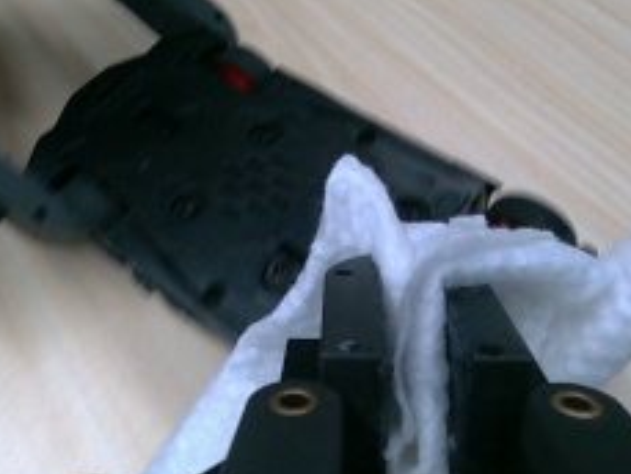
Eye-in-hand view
Q: distance between the spot at (243, 180) and the white wipe near (582, 290)?
3.4 inches
Need depth of the white wipe near (582, 290) from the camera.
3.8 inches
camera to the spot at (15, 191) distance pls
5.6 inches
Give me the range from the camera to the spot at (45, 249).
7.0 inches
